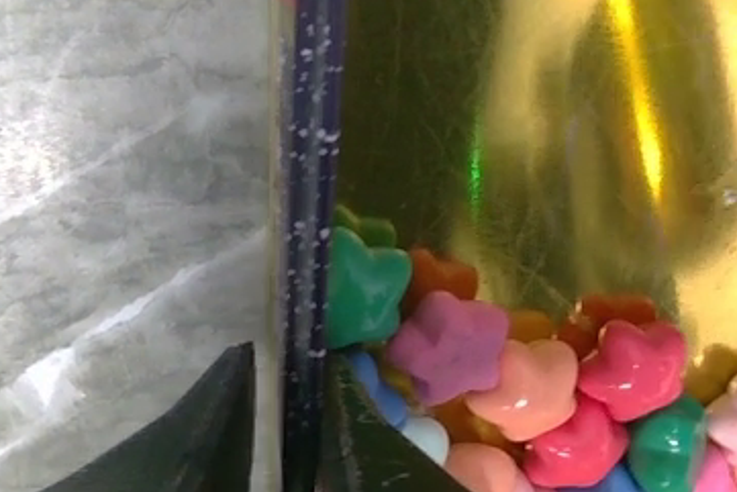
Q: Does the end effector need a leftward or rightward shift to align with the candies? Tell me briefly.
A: My answer: right.
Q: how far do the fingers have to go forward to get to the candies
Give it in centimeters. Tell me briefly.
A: Estimated 1.0 centimeters.
